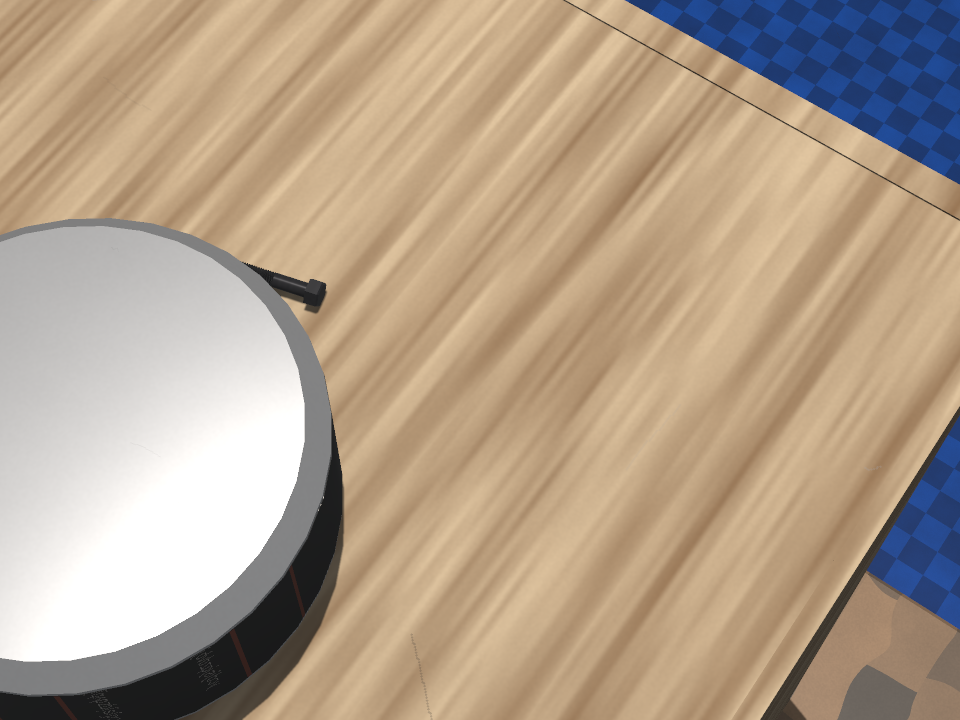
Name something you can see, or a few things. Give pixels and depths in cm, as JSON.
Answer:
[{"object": "bolt", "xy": [294, 285], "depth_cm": 32.9}]

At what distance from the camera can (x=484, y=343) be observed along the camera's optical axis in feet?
1.08

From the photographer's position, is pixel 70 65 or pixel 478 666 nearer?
pixel 478 666

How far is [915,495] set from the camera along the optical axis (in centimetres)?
147.0

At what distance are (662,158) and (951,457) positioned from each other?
1.20 metres

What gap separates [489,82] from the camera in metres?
0.35

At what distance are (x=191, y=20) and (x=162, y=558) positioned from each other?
0.14 meters

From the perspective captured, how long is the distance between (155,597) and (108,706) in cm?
2.1

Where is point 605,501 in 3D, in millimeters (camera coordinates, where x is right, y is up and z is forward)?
(23, -26, 314)

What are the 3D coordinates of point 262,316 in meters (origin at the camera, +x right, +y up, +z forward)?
(-0.036, 0.007, 0.291)

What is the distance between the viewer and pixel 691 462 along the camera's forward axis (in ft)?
1.04

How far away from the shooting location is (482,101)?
353 millimetres

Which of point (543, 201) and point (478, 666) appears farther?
point (543, 201)

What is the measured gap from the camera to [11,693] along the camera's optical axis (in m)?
0.27

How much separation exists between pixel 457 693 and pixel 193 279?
84 millimetres

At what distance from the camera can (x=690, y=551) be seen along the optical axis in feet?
1.02

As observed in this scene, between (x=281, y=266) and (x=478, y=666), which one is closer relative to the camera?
(x=478, y=666)

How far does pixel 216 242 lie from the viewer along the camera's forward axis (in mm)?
338
